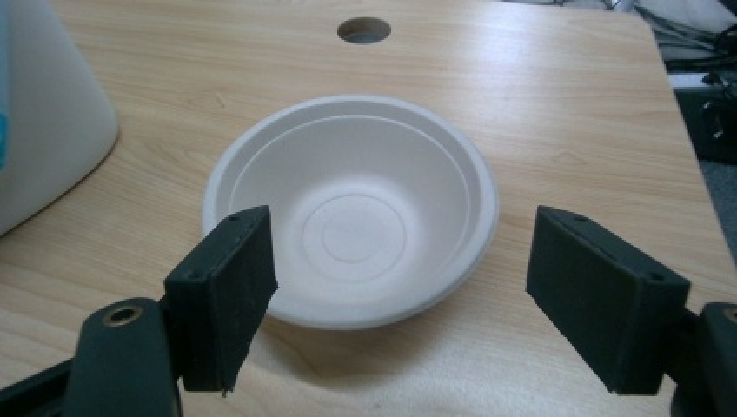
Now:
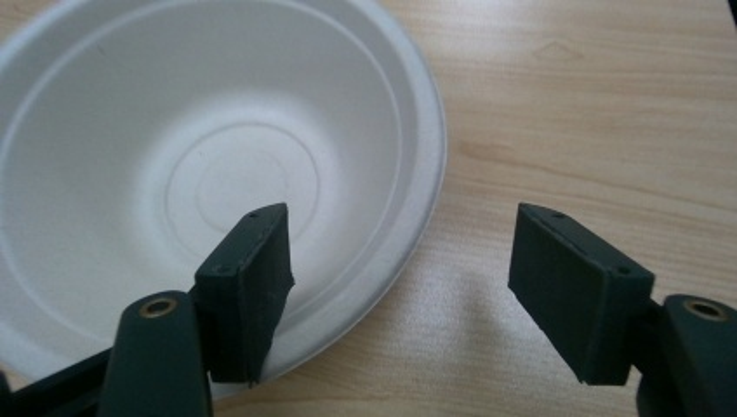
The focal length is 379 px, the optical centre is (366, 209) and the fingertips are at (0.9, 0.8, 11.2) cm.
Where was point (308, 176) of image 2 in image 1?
[398, 230]
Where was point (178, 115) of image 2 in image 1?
[312, 185]
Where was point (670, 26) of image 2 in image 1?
[648, 147]
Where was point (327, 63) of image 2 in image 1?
[416, 156]
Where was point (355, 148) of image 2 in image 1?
[432, 212]
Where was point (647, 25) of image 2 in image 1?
[632, 145]
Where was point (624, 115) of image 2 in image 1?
[617, 204]
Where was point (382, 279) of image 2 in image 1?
[449, 283]
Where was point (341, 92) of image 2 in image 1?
[424, 176]
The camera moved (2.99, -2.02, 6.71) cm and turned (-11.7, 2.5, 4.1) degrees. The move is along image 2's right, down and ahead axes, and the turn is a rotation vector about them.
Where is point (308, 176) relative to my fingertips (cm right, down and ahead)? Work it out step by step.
Match in image 1: (398, 230)
Lens distortion: small
Corrected for the turn = (398, 230) rotated by (11.7, -2.5, -4.1) degrees = (380, 150)
Parallax in x = 380 − 308 = 72 px
Pixels from centre = 380 − 366 = 14 px
Depth = (focal length × move right − pixels from centre × move ahead) ÷ parallax = (379 × 2.99 − 14 × 6.71) ÷ 72 = (1133.21 − 93.94) ÷ 72 = 1039.27 ÷ 72 = 14.4 cm
Right of the camera = (x − centre x) × depth ÷ focal length = (308 − 366) × 14.4 ÷ 379 = -2.2 cm
Down from the camera = (y − centre y) × depth ÷ focal length = (176 − 209) × 14.4 ÷ 379 = -1.3 cm
Offset = (right, down, depth) − fingertips = (-2.2, -1.3, 14.4) − (0.9, 0.8, 11.2) = (-3.1, -2.1, 3.2) cm
Between the fingers? no
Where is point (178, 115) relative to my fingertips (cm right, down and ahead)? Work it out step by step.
Match in image 1: (312, 185)
Lens distortion: small
Corrected for the turn = (312, 185) rotated by (11.7, -2.5, -4.1) degrees = (288, 109)
Parallax in x = 288 − 178 = 110 px
Pixels from centre = 288 − 366 = -78 px
Depth = (focal length × move right − pixels from centre × move ahead) ÷ parallax = (379 × 2.99 − (-78) × 6.71) ÷ 110 = (1133.21 − (-523.38)) ÷ 110 = 1656.59 ÷ 110 = 15.1 cm
Right of the camera = (x − centre x) × depth ÷ focal length = (178 − 366) × 15.1 ÷ 379 = -7.5 cm
Down from the camera = (y − centre y) × depth ÷ focal length = (115 − 209) × 15.1 ÷ 379 = -3.7 cm
Offset = (right, down, depth) − fingertips = (-7.5, -3.7, 15.1) − (0.9, 0.8, 11.2) = (-8.4, -4.5, 3.9) cm
Between the fingers? no
